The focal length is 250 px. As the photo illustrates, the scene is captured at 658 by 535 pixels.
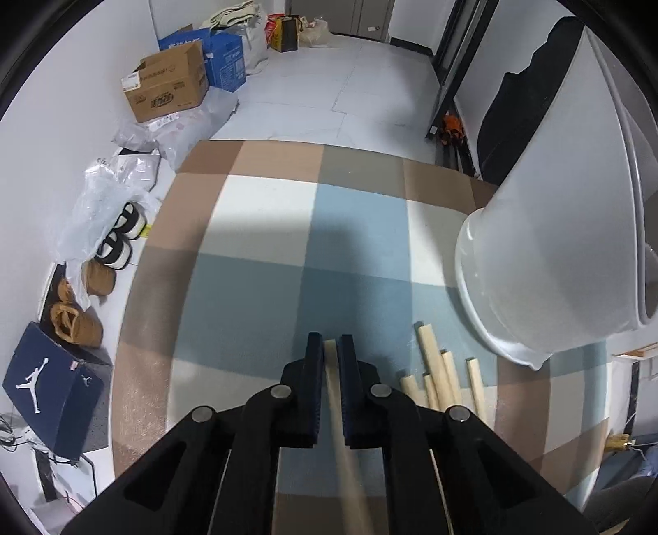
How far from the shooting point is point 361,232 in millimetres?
150

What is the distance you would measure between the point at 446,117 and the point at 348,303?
40.27 inches

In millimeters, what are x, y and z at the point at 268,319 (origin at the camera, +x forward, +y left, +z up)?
(126, 30, -20)

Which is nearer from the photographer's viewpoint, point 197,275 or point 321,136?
point 197,275

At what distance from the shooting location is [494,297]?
10.9cm

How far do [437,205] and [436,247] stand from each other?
0.036 m

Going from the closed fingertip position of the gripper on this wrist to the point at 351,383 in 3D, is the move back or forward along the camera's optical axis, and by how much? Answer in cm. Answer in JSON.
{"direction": "back", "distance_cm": 4.9}

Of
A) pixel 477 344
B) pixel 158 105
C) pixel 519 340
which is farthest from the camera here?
pixel 158 105

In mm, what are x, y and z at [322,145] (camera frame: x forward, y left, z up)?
(174, 4, 103)

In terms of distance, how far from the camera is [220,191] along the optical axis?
0.151m

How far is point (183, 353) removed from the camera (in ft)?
0.372

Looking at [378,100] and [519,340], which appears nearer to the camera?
[519,340]

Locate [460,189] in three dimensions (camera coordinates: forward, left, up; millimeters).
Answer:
(176, -107, 74)

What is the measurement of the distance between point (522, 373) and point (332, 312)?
138 millimetres

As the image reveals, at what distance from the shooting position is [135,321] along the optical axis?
0.375 feet

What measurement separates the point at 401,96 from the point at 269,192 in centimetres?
119.8

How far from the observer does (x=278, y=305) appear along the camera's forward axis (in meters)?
0.129

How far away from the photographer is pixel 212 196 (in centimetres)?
14.9

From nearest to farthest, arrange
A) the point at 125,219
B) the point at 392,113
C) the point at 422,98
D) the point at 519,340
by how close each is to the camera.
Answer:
the point at 519,340 → the point at 125,219 → the point at 392,113 → the point at 422,98

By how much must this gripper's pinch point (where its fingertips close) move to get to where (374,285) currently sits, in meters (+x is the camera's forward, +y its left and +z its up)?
(0.008, -0.026, 0.032)

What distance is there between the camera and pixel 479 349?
0.130 metres

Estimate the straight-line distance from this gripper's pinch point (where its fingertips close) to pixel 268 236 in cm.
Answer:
7.0

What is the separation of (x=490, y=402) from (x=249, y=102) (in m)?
1.147

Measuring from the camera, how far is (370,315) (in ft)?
0.434

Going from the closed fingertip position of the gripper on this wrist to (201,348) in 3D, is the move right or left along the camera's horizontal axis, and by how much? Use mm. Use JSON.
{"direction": "left", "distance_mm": 65}

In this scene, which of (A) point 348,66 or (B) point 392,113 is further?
(A) point 348,66

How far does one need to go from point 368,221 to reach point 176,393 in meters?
0.149
